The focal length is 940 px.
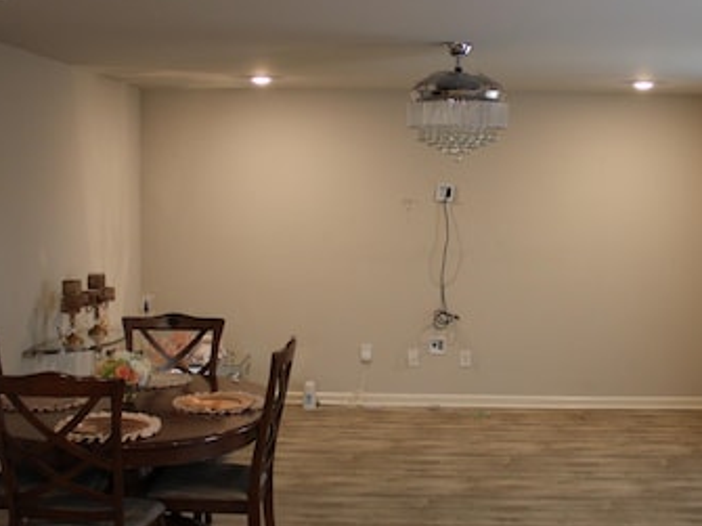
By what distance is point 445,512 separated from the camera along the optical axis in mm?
4963

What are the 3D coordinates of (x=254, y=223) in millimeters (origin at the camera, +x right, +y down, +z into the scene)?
(-747, -311, 7422)

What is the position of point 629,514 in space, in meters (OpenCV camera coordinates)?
(1.48, 1.34, 4.89)

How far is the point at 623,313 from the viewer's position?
719 centimetres

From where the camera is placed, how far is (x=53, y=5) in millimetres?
4043

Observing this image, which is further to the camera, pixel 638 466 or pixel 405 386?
pixel 405 386

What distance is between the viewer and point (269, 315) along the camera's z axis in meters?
7.44

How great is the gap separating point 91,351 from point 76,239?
2.86ft

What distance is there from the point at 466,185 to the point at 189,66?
2.37 meters

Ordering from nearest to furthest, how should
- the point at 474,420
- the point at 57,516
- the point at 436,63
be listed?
the point at 57,516
the point at 436,63
the point at 474,420

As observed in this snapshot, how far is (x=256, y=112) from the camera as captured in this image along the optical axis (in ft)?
24.1

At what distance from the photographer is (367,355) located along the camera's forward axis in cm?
740

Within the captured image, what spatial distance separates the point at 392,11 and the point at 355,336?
386cm

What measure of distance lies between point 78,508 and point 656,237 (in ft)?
16.6

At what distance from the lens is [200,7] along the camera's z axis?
13.1ft

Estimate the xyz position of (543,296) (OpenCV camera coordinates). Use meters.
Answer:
(1.51, 0.26, 7.24)

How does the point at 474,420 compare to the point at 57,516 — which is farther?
the point at 474,420

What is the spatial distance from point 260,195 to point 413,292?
1413mm

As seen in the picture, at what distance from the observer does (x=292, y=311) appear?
24.4 ft

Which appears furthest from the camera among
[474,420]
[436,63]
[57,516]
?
[474,420]

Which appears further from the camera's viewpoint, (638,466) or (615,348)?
(615,348)

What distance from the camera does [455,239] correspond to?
7.28 metres

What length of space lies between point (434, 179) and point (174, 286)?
7.27 feet
